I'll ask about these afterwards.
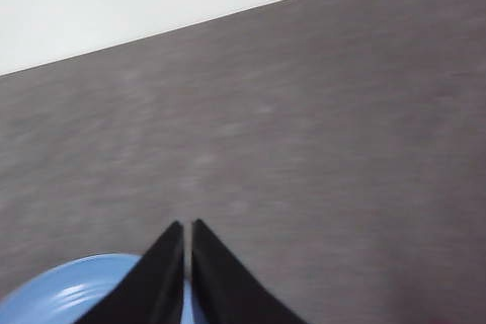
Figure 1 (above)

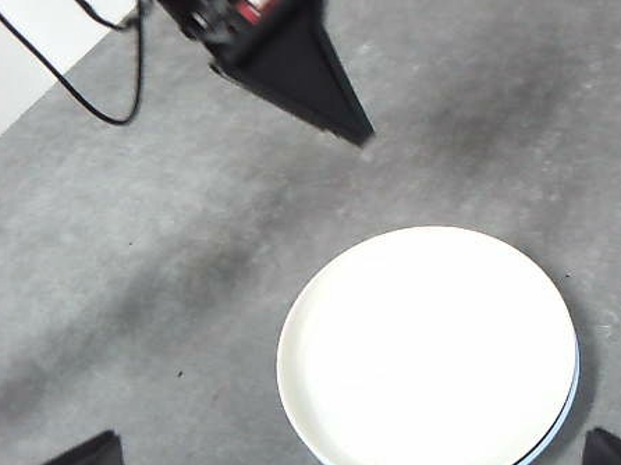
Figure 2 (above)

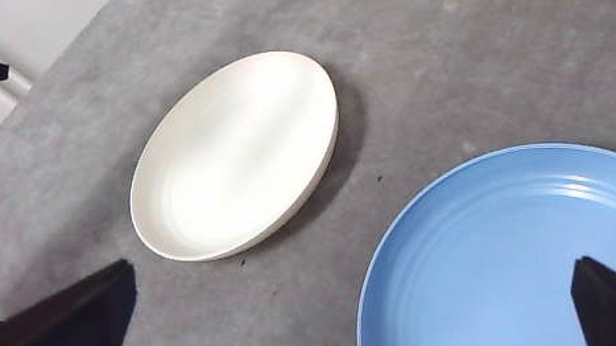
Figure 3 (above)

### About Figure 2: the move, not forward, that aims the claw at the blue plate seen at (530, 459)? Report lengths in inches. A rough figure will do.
right by 4; down by 6

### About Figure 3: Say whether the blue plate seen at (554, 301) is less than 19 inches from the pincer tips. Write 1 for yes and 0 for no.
1

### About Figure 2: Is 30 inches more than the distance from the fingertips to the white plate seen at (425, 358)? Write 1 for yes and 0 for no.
1

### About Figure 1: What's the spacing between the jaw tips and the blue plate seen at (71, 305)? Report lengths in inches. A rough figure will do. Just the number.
11

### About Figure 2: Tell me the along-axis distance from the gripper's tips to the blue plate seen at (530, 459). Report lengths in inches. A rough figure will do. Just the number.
9

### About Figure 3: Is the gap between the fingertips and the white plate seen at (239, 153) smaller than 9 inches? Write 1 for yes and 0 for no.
0

